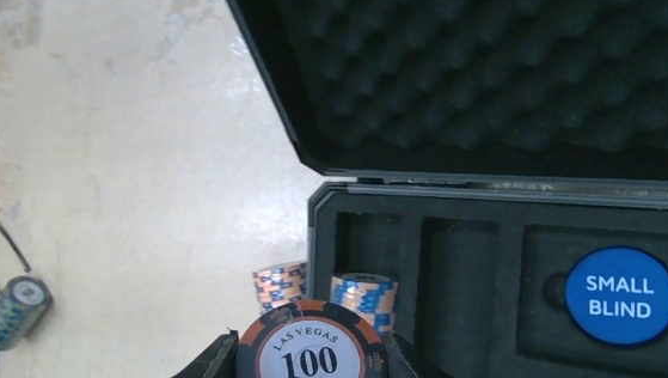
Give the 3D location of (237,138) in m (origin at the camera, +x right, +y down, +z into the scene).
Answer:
(-0.074, -0.038, 0.395)

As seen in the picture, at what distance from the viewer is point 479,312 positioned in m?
0.288

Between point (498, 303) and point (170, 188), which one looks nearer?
point (498, 303)

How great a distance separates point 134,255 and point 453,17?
13.22 inches

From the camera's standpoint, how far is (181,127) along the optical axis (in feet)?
1.369

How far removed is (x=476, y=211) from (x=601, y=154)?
6.4 cm

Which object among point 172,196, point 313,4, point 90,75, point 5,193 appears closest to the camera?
point 313,4

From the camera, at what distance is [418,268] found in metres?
0.284

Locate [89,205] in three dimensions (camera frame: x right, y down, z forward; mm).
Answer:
(-223, 15, 463)

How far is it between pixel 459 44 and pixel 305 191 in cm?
16.8

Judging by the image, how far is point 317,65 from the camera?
0.267 meters

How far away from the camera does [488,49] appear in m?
0.235

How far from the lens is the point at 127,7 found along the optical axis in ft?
1.448

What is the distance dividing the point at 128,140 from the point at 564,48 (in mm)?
351

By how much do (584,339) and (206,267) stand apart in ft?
0.895

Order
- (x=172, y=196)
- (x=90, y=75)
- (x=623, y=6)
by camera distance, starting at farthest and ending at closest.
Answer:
(x=90, y=75), (x=172, y=196), (x=623, y=6)

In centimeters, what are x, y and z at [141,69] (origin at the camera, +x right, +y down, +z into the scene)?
(-16.2, -10.0, 43.5)

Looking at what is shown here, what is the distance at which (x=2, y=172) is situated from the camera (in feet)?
1.687

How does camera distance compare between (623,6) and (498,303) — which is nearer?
(623,6)

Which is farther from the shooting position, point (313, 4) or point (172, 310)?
point (172, 310)

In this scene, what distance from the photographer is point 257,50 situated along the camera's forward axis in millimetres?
246

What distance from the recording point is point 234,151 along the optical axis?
39.6 cm

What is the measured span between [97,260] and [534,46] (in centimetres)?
40.1
